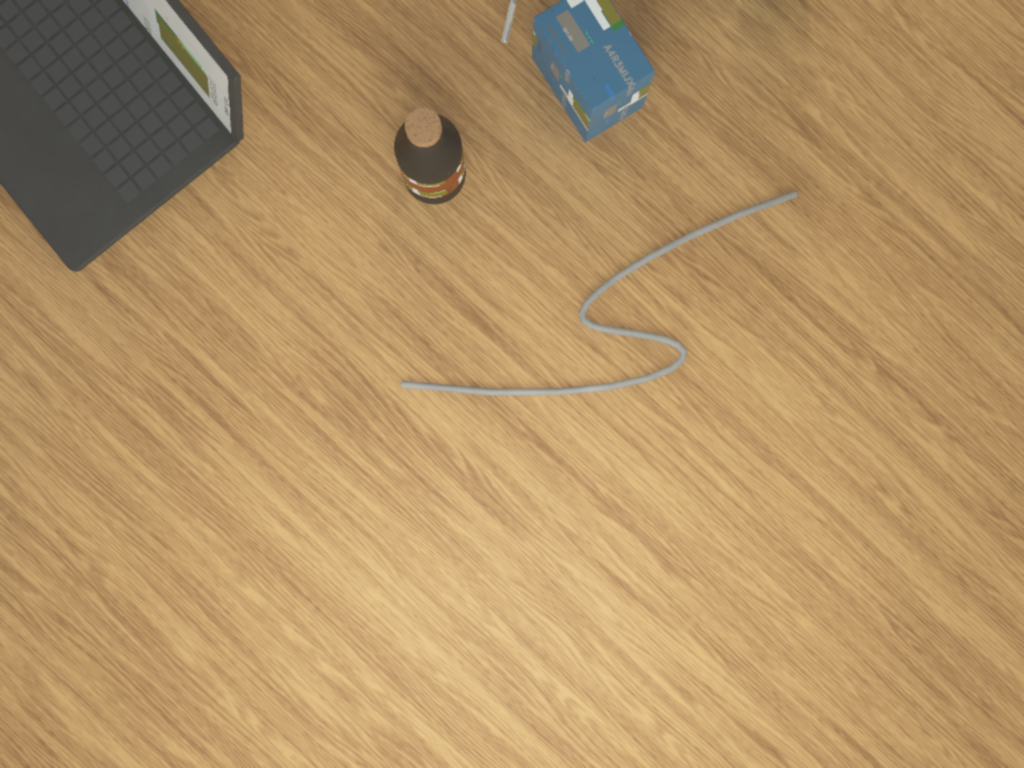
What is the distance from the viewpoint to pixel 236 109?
5.563 feet

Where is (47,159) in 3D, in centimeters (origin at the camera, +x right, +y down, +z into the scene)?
(-44.0, -21.3, 179.3)

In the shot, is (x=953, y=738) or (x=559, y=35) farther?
(x=953, y=738)

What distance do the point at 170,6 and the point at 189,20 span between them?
0.024 m

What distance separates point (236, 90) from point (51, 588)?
50.6cm

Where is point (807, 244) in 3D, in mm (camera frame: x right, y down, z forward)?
(281, -133, 1800)

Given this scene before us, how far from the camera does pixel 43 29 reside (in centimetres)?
179.9

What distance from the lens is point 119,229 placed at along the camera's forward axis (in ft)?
5.869

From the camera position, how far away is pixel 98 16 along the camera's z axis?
180.0 cm

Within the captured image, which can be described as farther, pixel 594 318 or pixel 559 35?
pixel 594 318

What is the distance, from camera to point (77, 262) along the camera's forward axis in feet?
5.862

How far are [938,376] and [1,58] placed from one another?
3.079 ft

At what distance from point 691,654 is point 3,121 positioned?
2.697ft

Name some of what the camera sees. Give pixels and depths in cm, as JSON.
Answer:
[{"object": "laptop", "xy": [108, 114], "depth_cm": 179.4}, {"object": "bottle", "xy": [430, 156], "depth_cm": 162.7}]

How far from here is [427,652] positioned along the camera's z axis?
69.94 inches

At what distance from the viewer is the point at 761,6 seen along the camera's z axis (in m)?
1.814

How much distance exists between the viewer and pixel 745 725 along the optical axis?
69.77 inches
